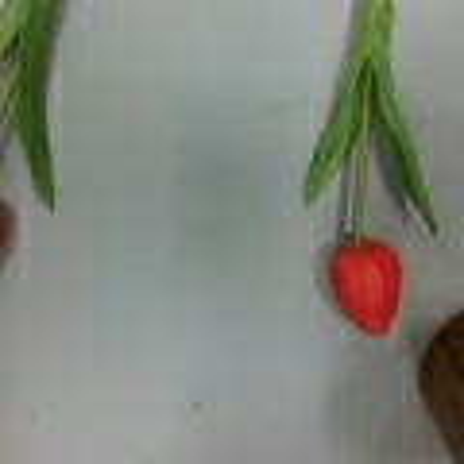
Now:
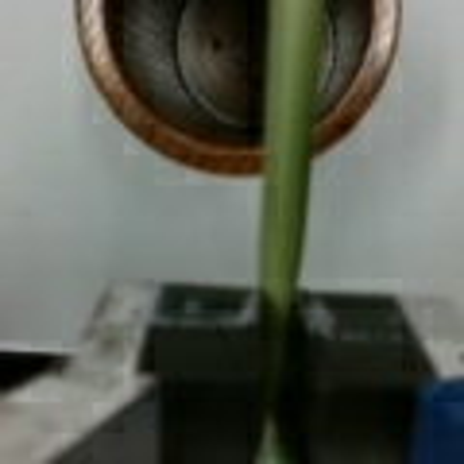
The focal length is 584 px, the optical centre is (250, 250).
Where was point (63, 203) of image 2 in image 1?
out of view
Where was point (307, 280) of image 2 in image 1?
out of view
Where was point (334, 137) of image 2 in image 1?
out of view
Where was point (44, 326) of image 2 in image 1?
out of view
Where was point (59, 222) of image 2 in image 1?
out of view
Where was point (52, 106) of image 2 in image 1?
[293, 414]
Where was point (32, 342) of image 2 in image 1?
out of view
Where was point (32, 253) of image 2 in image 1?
out of view
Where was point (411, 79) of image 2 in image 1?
out of view
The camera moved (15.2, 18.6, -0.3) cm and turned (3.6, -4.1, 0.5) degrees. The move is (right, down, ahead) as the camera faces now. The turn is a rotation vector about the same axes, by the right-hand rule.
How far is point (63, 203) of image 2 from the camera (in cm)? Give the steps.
Match in image 1: out of view, so can't triangulate
Depth: about 32.8 cm
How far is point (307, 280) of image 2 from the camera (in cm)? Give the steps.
Match in image 1: out of view, so can't triangulate
Depth: about 33.3 cm
